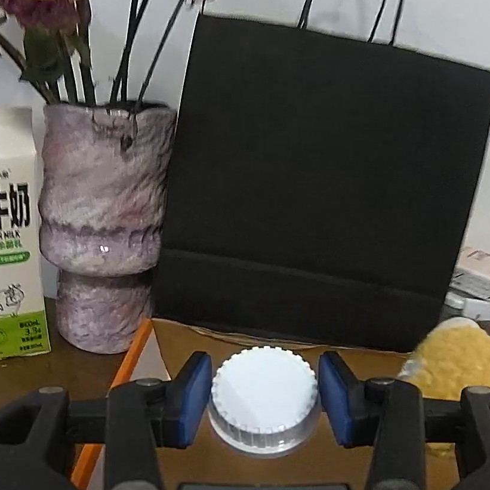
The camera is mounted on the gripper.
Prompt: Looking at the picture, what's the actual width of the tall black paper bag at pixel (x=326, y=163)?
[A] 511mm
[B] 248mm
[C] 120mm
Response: B

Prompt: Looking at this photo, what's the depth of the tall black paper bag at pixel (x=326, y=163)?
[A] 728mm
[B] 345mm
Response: B

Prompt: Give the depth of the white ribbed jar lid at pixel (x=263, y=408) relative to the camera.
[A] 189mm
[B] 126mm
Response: B

